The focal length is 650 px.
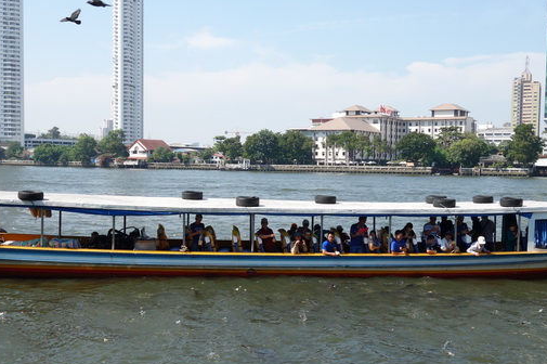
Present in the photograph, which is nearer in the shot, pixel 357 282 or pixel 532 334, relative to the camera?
pixel 532 334

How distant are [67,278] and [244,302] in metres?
5.40

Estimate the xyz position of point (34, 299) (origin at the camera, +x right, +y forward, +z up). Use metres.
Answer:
(-5.89, 15.86, -2.90)

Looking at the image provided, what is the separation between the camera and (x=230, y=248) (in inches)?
745

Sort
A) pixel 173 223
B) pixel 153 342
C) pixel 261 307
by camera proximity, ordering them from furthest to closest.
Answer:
pixel 173 223, pixel 261 307, pixel 153 342

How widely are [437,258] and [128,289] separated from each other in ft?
27.4

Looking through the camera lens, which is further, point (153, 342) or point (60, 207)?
point (60, 207)

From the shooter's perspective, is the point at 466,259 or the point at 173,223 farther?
the point at 173,223

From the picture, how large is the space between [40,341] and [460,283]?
36.3 feet

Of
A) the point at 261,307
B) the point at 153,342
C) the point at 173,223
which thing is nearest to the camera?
the point at 153,342

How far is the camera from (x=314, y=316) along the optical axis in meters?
14.5

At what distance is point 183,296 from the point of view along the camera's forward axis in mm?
16160

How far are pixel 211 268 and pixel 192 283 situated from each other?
662 millimetres

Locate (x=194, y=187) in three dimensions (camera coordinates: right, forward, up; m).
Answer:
(-9.16, 75.02, -0.73)

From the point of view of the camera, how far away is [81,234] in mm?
28317

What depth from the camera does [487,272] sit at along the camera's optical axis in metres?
18.1

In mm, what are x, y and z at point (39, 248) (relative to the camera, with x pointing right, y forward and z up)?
(-6142, 16959, -1757)

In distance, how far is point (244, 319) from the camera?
14.3 meters

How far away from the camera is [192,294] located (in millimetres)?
16363

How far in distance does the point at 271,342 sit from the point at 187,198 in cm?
665

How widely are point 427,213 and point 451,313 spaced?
324 cm

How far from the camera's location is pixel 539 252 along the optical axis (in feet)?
59.0

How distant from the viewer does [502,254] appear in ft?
58.5
